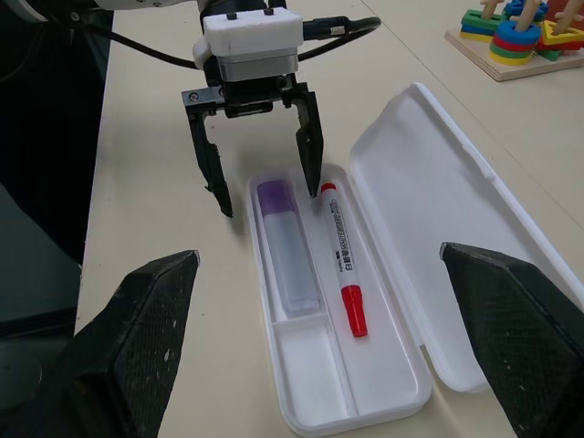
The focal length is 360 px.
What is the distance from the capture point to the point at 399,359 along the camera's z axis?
221 mm

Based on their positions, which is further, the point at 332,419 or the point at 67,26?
the point at 67,26

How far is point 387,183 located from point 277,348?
0.464ft

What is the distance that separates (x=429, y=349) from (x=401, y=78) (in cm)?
32.7

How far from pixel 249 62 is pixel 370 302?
16.8 centimetres

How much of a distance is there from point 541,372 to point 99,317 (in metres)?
0.080

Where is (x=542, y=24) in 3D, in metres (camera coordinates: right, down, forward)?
(0.328, -0.251, 0.458)

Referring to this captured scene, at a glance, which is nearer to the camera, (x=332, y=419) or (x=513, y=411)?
(x=513, y=411)

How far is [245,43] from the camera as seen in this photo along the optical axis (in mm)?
175

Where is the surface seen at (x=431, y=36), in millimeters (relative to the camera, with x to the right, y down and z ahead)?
(197, -249, 487)

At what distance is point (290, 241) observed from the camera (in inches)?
10.72

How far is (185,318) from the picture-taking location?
0.093 metres

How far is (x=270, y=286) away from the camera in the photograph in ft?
0.827

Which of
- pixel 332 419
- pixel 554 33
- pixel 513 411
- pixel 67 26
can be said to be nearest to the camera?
pixel 513 411

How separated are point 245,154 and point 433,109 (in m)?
0.168

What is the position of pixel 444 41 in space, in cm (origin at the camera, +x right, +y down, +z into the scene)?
(21.3, -24.0, 48.2)

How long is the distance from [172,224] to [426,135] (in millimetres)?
199

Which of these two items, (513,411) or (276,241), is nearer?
(513,411)

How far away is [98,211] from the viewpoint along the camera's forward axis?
298 mm

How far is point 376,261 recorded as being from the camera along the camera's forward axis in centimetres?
26.2

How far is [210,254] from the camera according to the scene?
269mm

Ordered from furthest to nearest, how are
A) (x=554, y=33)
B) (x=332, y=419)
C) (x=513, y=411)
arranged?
(x=554, y=33), (x=332, y=419), (x=513, y=411)

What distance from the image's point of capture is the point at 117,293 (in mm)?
71
